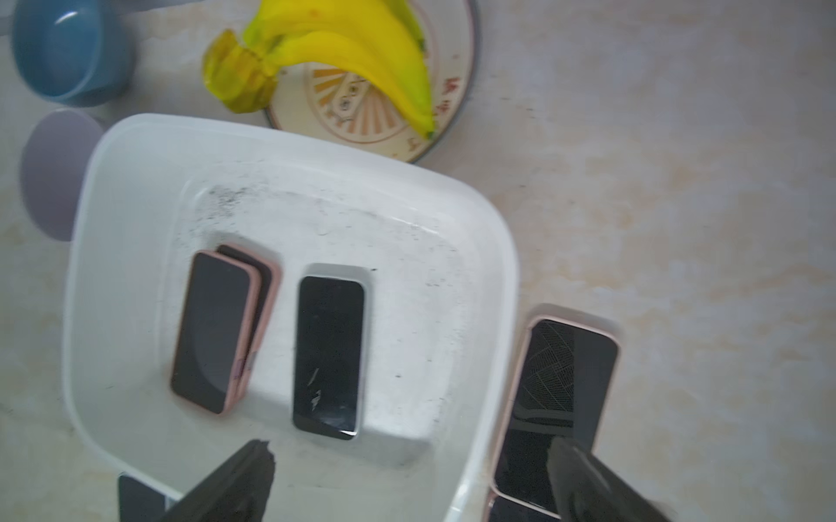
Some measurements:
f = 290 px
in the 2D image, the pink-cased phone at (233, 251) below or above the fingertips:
above
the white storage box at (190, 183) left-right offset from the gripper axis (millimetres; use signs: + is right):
-211
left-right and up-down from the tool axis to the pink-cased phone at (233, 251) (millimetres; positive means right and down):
-183, 25
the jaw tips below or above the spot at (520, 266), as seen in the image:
below
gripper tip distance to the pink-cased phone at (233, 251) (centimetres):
27.9
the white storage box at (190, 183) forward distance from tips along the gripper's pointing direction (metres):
0.215
